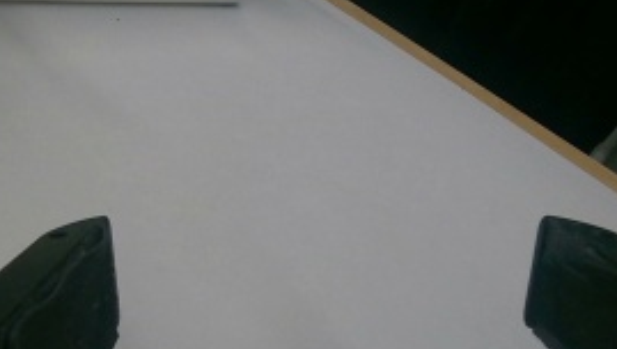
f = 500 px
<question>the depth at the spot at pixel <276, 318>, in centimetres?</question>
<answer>Approx. 19.9 cm.</answer>
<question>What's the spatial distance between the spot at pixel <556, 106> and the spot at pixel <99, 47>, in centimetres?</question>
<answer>Approx. 179.9 cm.</answer>
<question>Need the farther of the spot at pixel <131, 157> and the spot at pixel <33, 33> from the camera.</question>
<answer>The spot at pixel <33, 33>.</answer>
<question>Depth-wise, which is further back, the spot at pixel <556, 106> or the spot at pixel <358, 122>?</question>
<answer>The spot at pixel <556, 106>.</answer>
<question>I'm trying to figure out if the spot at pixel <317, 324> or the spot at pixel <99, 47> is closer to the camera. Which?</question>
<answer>The spot at pixel <317, 324>.</answer>
